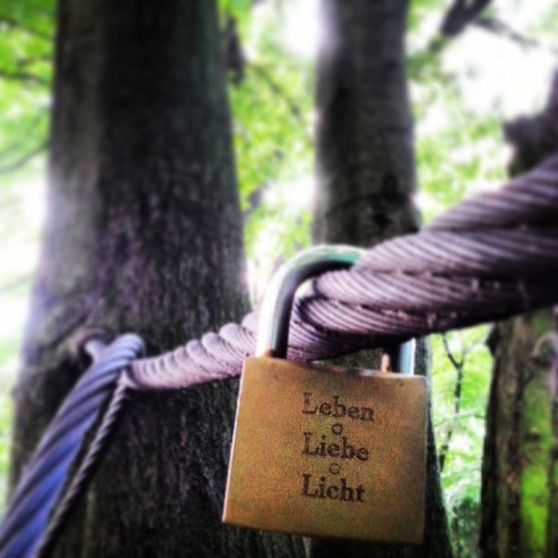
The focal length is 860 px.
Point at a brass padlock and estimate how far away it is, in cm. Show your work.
Pixel: (326, 435)
Edges: (280, 271), (354, 536)
Size in the image = √((354 − 280)² + (536 − 271)²) = 275 px
Physical size ≈ 6.9 cm
Distance = focal length × physical size ÷ size in the image = 860 × 6.9 ÷ 275 = 21.6 cm
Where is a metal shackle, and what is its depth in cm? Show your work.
Pixel: (285, 297)
Edges: (267, 288), (415, 343)
Size in the image = √((415 − 267)² + (343 − 288)²) = 158 px
Physical size ≈ 4.1 cm
Distance = focal length × physical size ÷ size in the image = 860 × 4.1 ÷ 158 = 22.3 cm
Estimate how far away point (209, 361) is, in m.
0.26
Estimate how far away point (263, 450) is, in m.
0.21
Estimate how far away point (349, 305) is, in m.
0.20
